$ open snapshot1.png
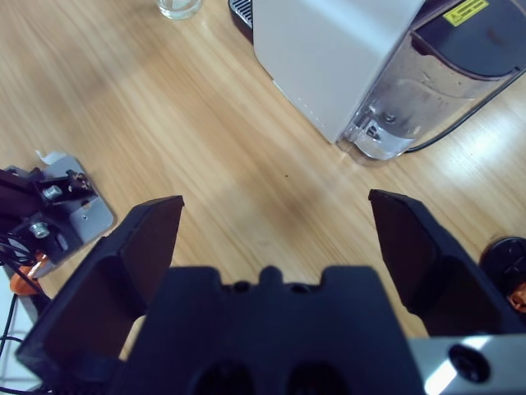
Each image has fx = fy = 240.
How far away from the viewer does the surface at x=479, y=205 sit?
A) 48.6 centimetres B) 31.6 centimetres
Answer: B
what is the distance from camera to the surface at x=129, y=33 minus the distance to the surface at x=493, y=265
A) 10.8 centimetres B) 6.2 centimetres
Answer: B
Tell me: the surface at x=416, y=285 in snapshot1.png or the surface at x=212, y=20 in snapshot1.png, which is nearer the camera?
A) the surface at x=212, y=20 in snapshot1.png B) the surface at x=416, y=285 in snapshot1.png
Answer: B
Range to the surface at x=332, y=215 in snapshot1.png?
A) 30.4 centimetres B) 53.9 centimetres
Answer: A
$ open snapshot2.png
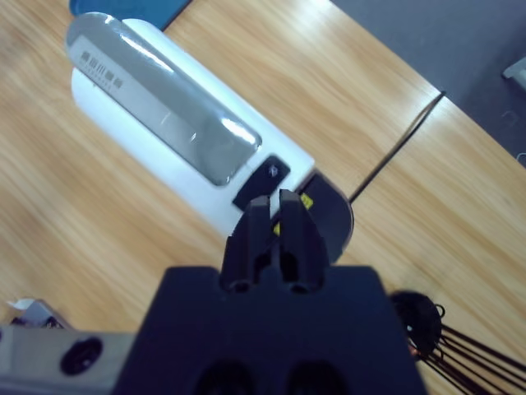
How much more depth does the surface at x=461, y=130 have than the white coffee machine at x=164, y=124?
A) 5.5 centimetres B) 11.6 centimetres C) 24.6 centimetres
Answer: C
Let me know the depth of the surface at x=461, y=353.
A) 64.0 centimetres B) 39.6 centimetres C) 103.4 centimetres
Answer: B
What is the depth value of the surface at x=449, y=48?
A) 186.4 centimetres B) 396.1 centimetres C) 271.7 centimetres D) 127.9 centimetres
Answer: D
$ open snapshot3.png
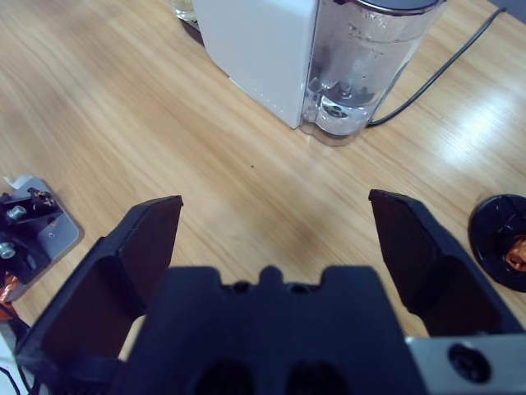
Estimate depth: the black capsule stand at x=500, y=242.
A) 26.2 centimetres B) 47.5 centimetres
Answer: A
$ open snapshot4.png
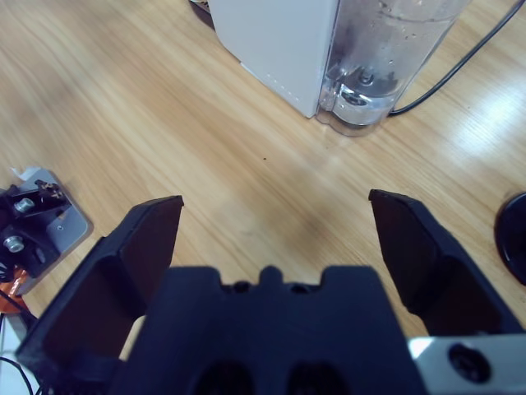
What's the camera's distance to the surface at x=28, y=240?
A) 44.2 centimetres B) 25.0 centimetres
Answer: B
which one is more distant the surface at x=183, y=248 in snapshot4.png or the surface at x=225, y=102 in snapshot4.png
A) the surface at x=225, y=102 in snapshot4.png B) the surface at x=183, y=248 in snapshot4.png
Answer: A
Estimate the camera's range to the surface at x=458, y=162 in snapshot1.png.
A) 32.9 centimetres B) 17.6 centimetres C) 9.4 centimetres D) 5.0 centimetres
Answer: A
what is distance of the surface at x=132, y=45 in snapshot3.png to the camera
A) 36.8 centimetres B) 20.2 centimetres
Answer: A
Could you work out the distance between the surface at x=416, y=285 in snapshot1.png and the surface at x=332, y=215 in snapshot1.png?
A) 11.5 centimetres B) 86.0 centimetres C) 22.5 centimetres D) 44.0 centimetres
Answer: C
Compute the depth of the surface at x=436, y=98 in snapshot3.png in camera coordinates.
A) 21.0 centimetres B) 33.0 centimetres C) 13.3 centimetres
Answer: B
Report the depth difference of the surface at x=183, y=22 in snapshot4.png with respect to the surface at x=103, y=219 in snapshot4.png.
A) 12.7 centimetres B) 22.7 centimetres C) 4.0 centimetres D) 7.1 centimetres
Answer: D
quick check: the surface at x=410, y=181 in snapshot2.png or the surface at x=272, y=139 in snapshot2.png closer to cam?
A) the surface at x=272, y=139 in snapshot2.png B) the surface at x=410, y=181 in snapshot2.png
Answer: A
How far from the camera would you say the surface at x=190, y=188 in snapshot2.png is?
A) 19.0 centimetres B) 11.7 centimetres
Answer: A
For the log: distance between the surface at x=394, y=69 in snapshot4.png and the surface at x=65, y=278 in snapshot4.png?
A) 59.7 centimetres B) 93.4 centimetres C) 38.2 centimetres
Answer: C
